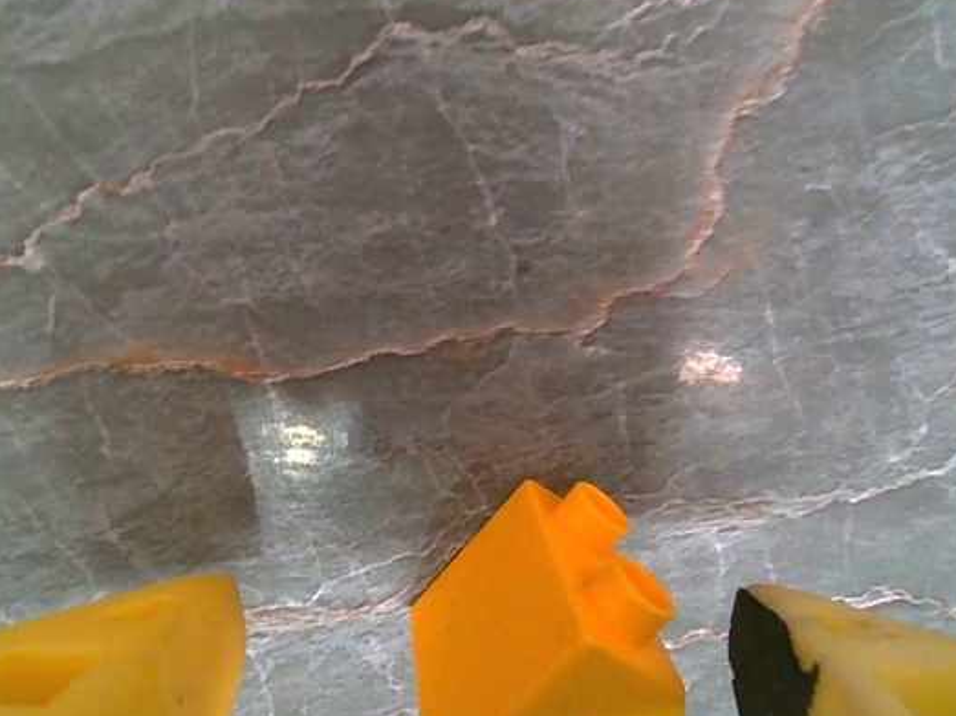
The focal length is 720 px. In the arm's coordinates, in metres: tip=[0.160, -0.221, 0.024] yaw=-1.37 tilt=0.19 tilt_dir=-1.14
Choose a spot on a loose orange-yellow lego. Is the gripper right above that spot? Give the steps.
Loose orange-yellow lego: at (541, 623)
Going straight down, the gripper lands at: (479, 625)
Error right in the picture ≈ 0.006 m
Error up in the picture ≈ 0.009 m
Picture right, in the arm's axes = (cos(yaw), sin(yaw)) = (cos(-1.37), sin(-1.37)) = (0.199, -0.980)
Picture up, in the arm's axes = (-sin(yaw), cos(yaw)) = (0.980, 0.199)
Move = error right · picture right + error up · picture up = 0.006 · (0.199, -0.980) + 0.009 · (0.980, 0.199) = (0.010, -0.004) m
New position = tip + move = (0.160, -0.221) + (0.010, -0.004) = (0.170, -0.225) m
Distance to move = √(0.010² + (-0.004)²) = 0.011 m
Lined up (within 0.02 m)? 0.011 < 0.02, so yes
